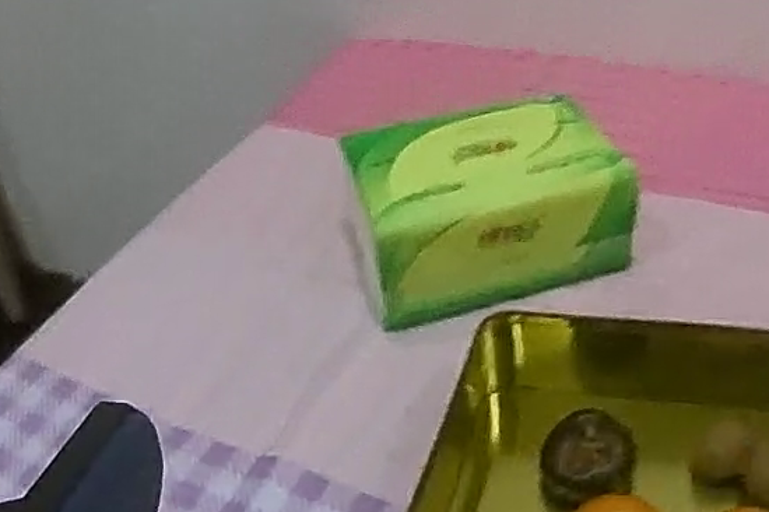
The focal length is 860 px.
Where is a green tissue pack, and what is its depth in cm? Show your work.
Pixel: (491, 206)
Endpoints: (364, 234), (637, 177)
Size in pixels = sqrt((637 - 364)^2 + (234 - 177)^2) = 279 px
True size: about 13.4 cm
Depth = focal length * true size / size in pixels = 860 * 13.4 / 279 = 41.3 cm
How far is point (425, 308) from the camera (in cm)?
41.2
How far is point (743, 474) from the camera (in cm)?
31.9
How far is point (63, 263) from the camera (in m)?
1.12
